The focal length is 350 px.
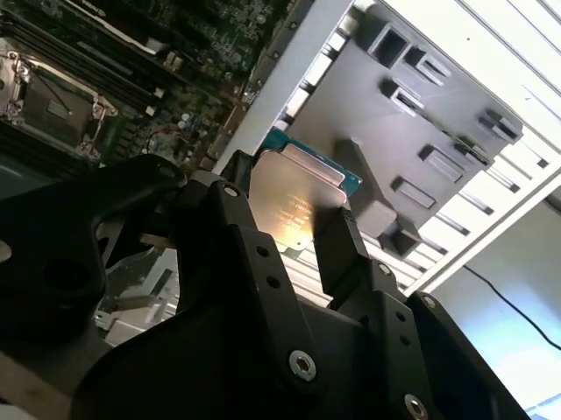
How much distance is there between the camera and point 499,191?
0.430 metres

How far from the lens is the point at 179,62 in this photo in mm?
269

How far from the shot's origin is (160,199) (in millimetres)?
100

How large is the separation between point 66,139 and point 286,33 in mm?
276

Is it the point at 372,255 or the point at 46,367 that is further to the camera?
the point at 372,255

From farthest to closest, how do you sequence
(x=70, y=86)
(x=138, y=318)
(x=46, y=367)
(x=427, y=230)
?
(x=427, y=230), (x=70, y=86), (x=138, y=318), (x=46, y=367)

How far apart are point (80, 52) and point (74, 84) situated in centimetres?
3.1

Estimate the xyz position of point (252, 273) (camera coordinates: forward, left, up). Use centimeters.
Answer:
(7.7, 0.6, -1.4)

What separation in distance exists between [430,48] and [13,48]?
1.290 feet

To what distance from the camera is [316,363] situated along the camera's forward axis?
0.064 meters

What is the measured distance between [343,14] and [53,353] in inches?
7.13

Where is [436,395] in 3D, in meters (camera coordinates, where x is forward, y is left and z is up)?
(0.094, -0.043, -0.051)

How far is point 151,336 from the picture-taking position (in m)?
0.064

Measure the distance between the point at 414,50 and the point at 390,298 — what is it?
0.997 feet

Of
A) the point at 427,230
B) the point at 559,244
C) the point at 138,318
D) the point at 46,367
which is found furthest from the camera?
the point at 559,244

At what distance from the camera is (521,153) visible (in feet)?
1.324

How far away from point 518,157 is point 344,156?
216 mm

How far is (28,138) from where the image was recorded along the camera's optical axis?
1.186 feet

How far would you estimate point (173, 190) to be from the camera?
4.08 inches

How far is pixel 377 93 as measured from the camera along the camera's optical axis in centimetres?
35.8

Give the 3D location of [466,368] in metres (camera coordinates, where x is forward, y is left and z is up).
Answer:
(0.091, -0.049, -0.042)

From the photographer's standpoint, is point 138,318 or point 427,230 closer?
point 138,318

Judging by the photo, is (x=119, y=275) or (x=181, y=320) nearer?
(x=181, y=320)
